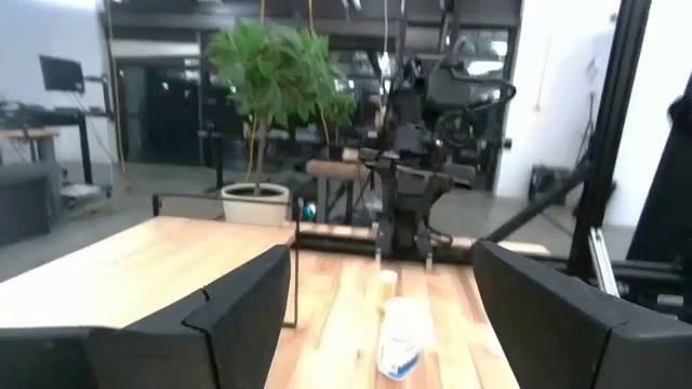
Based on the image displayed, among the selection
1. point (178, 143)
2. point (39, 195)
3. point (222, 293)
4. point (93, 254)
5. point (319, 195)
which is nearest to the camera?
point (222, 293)

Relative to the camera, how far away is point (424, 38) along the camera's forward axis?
3.952 m

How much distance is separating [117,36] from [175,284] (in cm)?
501.5

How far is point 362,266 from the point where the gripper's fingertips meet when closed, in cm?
62.4

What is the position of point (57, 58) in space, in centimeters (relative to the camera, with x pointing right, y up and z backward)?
(-286.4, 137.2, -340.5)

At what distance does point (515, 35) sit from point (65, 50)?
508.1cm

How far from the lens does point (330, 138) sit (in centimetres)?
255.0

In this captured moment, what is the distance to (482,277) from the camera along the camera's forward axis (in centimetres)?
10.0

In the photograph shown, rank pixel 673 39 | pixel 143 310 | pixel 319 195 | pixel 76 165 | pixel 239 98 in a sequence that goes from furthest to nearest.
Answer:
pixel 76 165 > pixel 673 39 > pixel 319 195 > pixel 239 98 > pixel 143 310

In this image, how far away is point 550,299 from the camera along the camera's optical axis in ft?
0.233

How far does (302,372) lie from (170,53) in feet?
15.399

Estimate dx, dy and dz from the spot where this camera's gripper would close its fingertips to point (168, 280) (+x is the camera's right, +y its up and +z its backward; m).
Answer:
(-0.170, -0.053, -0.198)

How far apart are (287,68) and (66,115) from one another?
4.175 metres

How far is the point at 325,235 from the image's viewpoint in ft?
2.750

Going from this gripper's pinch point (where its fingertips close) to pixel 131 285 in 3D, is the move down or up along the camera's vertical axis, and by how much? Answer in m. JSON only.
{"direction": "down", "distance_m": 0.055}

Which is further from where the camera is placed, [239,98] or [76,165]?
[76,165]

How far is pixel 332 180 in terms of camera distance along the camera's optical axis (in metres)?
2.661

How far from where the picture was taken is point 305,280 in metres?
0.642

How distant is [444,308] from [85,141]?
14.519 feet

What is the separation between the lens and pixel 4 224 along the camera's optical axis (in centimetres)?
261.1

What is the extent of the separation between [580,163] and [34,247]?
11.215 ft

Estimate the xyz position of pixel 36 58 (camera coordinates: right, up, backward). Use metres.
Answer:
(-3.139, 1.400, -3.478)

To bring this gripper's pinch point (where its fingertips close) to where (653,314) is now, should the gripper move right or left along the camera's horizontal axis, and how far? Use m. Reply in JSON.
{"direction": "right", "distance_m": 0.045}

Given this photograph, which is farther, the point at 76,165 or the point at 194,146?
the point at 194,146

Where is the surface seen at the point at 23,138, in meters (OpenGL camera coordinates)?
(-2.897, 0.530, -3.080)

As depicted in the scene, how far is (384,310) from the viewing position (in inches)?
21.93

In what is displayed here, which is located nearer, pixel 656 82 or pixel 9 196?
pixel 9 196
